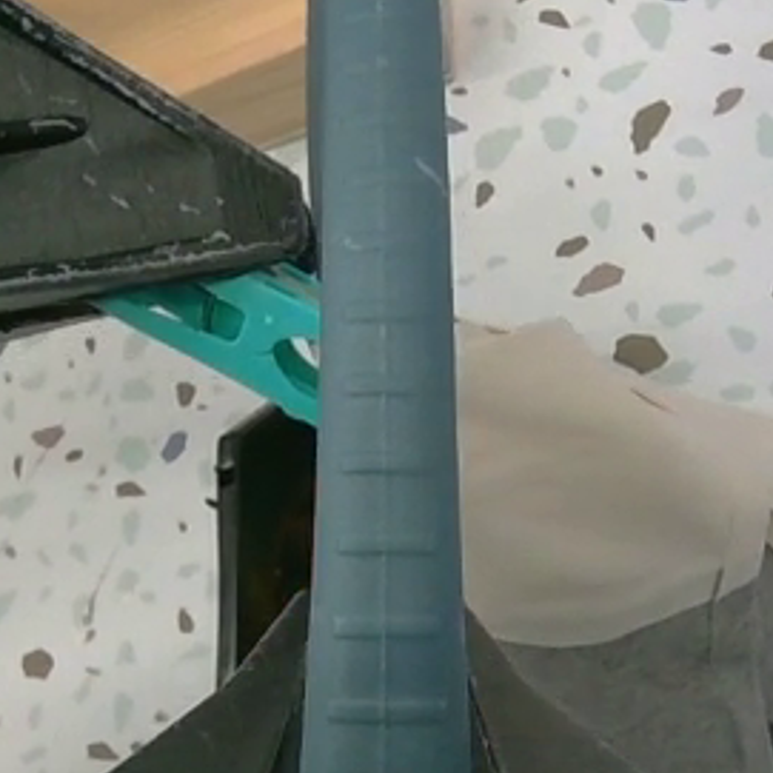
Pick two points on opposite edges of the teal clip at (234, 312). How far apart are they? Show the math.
True size ≈ 1.7 cm
Opposite edges: (205, 365), (257, 273)
Apparent size = sqrt((257 - 205)^2 + (365 - 273)^2) = 106 px
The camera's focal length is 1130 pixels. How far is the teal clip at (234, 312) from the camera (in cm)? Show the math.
Distance from the camera = focal length * true size / apparent size = 1130 * 1.7 / 106 = 18.1 cm
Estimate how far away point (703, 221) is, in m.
0.437
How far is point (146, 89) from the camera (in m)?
0.162
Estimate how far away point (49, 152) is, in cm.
16.1
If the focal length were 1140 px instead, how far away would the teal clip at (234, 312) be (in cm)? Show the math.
Distance from the camera = focal length * true size / apparent size = 1140 * 1.7 / 106 = 18.3 cm
